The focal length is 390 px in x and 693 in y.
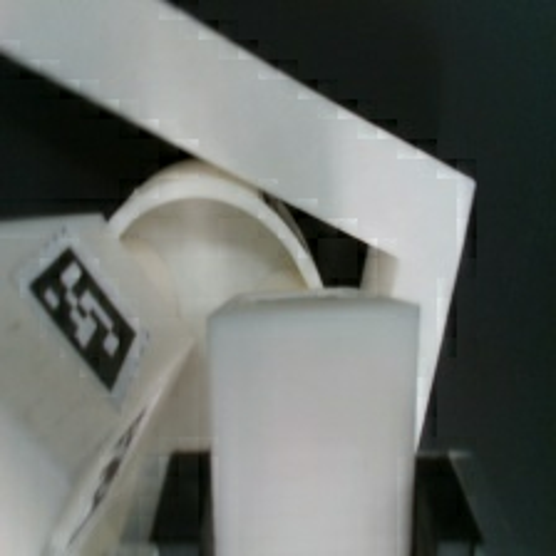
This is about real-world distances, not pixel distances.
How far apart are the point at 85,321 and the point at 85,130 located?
59 millimetres

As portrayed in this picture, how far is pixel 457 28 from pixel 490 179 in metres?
0.037

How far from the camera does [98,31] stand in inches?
4.47

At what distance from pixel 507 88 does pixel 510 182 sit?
0.022 meters

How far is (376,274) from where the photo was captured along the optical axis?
0.489 ft

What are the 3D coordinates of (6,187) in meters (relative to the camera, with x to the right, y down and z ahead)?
(-0.103, -0.018, 0.147)

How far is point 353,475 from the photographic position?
3.01 inches

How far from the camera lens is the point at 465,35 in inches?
5.97

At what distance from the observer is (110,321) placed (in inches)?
4.48

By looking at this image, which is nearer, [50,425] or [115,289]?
[50,425]

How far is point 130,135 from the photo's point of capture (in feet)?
0.484

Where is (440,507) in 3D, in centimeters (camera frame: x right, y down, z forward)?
(3.0, 2.5, 7.5)

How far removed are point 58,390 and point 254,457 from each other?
1.80 inches

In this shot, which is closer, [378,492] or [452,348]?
[378,492]

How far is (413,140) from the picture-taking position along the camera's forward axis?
0.156m

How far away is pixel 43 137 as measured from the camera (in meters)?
0.145

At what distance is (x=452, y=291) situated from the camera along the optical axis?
0.167 metres

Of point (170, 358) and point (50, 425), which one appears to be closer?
point (50, 425)

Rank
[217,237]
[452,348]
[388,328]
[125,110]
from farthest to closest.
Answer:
[452,348] > [217,237] > [125,110] > [388,328]

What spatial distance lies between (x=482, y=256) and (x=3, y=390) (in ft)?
0.543

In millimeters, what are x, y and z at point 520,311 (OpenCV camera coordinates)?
(103, 9, 171)

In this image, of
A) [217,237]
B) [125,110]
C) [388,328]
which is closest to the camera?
[388,328]
